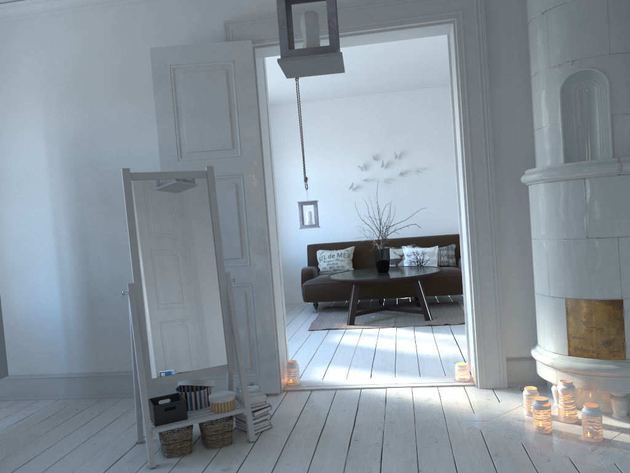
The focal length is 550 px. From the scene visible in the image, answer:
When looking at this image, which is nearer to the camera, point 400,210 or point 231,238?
point 231,238

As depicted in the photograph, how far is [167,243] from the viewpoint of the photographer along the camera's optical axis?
115 inches

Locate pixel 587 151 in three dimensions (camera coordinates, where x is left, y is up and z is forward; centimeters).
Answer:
(-147, 51, 294)

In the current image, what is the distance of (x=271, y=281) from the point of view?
3614 millimetres

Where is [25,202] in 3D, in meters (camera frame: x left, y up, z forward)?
(2.10, 0.32, 3.95)

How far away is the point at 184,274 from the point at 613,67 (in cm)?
247

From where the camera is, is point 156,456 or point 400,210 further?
point 400,210

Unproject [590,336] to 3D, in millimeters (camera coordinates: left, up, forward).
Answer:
(-1445, -471, 2857)

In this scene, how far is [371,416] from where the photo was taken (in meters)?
3.15

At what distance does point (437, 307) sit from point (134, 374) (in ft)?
14.5

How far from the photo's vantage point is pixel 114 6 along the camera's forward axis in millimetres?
3765

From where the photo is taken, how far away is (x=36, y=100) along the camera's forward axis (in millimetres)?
3892

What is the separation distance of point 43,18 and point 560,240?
371cm

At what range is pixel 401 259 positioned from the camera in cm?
700

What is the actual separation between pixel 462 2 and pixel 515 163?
3.44 feet

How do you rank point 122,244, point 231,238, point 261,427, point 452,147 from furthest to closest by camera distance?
point 452,147 → point 122,244 → point 231,238 → point 261,427

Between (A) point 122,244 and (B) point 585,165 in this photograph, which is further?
(A) point 122,244

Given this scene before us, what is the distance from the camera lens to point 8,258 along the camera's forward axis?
13.1 feet

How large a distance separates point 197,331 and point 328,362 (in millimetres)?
1721

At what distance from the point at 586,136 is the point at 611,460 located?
1.63 metres

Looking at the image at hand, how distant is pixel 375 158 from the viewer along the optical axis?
7.48 m

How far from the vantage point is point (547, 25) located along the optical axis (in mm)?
2944

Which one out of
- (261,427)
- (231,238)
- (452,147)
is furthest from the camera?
(452,147)
